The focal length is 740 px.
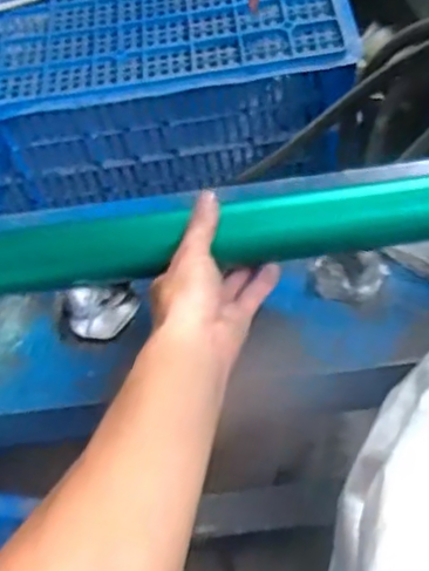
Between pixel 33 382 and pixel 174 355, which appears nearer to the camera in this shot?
pixel 174 355

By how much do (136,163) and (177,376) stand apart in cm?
62.6

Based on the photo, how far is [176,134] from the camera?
99.4 cm

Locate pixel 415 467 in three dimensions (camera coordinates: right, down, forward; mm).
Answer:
(101, 90, 379)

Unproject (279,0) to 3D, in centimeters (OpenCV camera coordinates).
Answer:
(8.9, -39.3, 98.4)

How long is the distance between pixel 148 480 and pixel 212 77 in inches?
25.04

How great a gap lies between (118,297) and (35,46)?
535mm

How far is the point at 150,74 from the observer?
0.94 m

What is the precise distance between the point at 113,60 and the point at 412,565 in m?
0.77

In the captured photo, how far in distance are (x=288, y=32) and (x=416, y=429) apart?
684 mm

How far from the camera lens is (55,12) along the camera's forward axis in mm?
1030

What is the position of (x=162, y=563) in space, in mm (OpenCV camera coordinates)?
(-25, 136, 391)

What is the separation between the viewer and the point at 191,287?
0.50 meters

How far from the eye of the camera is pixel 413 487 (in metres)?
0.38

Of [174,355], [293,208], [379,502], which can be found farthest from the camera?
[293,208]

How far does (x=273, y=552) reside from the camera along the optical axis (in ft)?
3.14

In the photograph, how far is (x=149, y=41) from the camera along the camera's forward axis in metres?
0.98

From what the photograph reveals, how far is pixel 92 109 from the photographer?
94.4cm

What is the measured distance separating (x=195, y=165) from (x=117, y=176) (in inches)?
4.33

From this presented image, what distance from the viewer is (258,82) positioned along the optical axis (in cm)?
93.3

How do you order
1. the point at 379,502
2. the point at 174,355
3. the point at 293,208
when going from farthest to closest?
the point at 293,208, the point at 174,355, the point at 379,502

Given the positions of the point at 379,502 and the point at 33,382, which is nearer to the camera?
the point at 379,502
